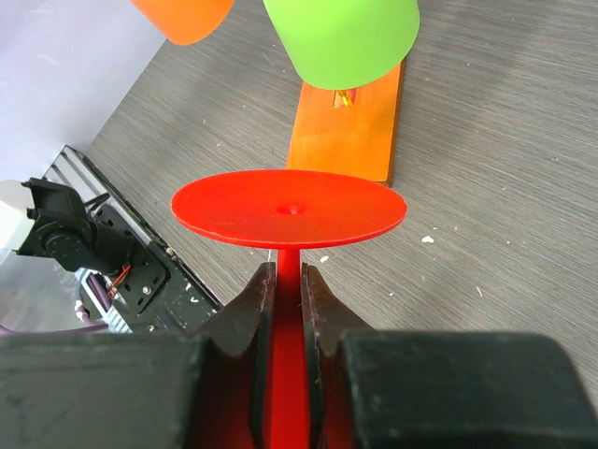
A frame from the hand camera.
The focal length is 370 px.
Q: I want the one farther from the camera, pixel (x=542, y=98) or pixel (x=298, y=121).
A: pixel (x=298, y=121)
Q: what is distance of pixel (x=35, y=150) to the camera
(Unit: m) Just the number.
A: 0.668
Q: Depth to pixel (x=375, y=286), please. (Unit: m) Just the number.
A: 0.361
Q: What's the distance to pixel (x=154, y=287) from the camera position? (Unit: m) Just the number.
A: 0.473
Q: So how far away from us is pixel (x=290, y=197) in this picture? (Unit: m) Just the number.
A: 0.131
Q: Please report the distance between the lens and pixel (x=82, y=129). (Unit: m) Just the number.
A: 0.698
